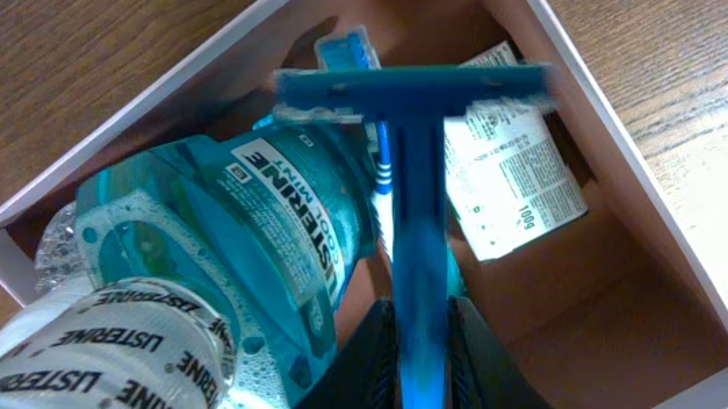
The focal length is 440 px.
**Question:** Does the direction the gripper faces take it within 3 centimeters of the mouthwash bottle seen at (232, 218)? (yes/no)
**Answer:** no

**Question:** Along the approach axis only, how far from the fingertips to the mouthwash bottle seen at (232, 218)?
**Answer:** 0.015 meters

